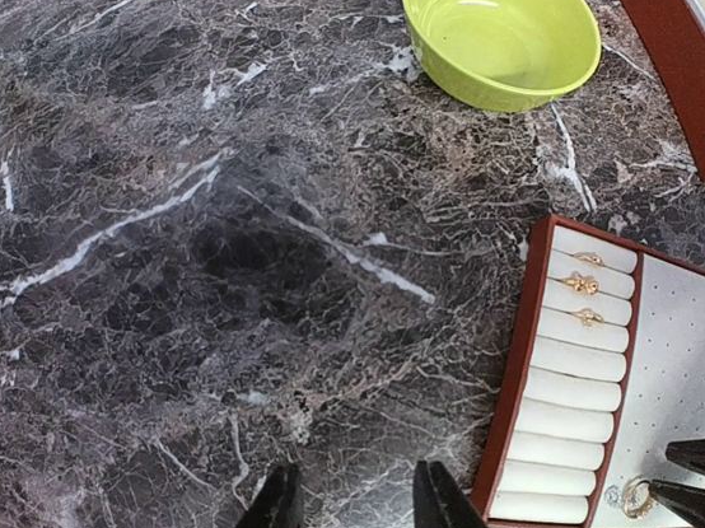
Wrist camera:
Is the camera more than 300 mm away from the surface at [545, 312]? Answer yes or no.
no
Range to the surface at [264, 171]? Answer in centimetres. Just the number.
22.4
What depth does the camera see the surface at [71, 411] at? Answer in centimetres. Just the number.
19.6
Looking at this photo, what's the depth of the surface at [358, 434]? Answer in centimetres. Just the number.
20.1
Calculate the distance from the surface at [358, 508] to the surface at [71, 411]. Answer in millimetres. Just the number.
161
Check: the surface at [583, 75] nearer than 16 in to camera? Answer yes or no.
yes
